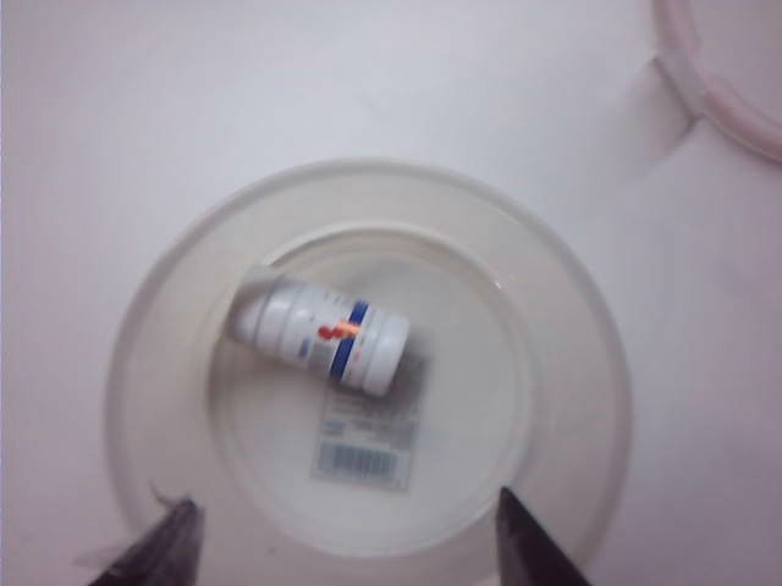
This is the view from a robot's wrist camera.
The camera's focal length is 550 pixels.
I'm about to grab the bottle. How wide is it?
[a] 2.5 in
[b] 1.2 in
b
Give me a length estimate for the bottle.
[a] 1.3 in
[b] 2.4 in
b
